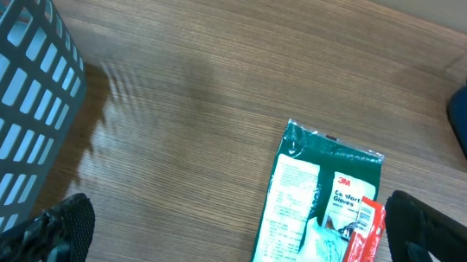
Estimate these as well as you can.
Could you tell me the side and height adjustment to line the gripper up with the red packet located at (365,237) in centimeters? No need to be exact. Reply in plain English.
To face the red packet located at (365,237) head-on, the hand should translate 15 cm to the right and 21 cm down.
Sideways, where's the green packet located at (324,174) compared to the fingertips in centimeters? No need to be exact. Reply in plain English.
To line the gripper up with the green packet located at (324,174), it needs to move 10 cm to the right.
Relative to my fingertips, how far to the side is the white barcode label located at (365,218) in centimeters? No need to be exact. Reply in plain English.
The arm's lateral step to align the jaws with the white barcode label located at (365,218) is 15 cm to the right.
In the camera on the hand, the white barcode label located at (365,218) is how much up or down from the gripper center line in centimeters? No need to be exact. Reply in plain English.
The vertical component of the white barcode label located at (365,218)'s offset from the gripper axis, in the wrist image, is 19 cm down.
